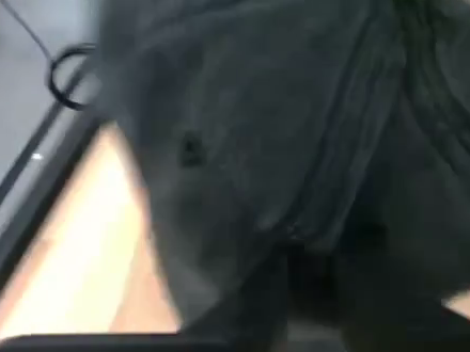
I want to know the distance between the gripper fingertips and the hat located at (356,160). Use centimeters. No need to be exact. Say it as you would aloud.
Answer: three centimetres
